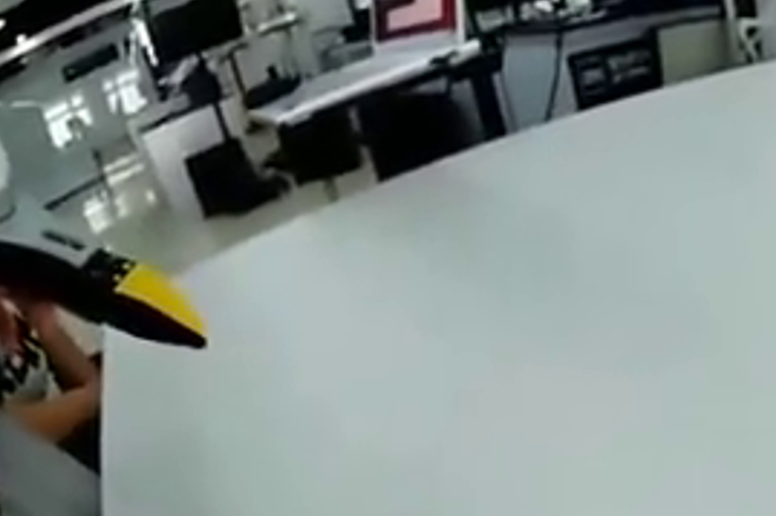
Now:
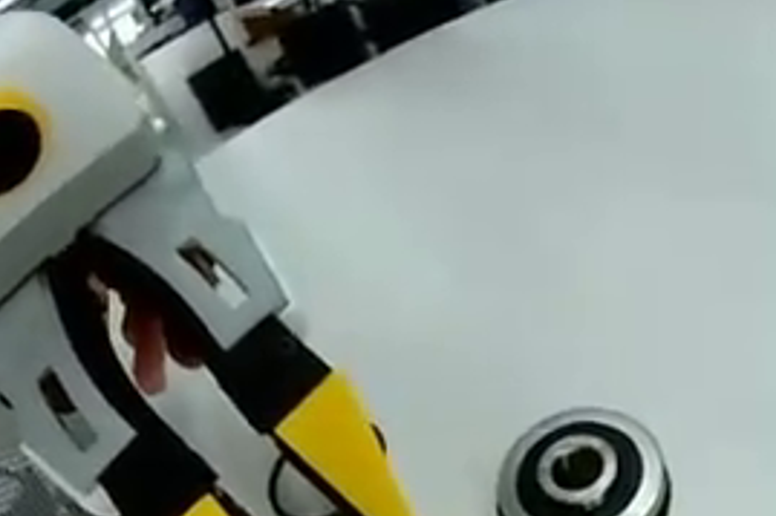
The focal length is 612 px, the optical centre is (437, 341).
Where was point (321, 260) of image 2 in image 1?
[308, 395]
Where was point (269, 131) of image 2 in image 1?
[265, 251]
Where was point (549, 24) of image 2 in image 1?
[540, 168]
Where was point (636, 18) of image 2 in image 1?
[624, 173]
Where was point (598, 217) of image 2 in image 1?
[568, 385]
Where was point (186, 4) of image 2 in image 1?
[193, 84]
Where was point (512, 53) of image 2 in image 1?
[503, 199]
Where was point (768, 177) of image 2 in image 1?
[729, 354]
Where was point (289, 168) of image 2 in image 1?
[283, 291]
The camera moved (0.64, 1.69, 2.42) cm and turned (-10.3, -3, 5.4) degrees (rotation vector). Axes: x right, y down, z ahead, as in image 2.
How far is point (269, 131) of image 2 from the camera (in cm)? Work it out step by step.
Same point in image 1: (265, 251)
Lens distortion: too large to triangulate
Depth: about 52.0 cm
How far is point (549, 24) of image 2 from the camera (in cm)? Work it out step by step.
Same point in image 1: (540, 168)
Lens distortion: too large to triangulate
Depth: about 48.3 cm
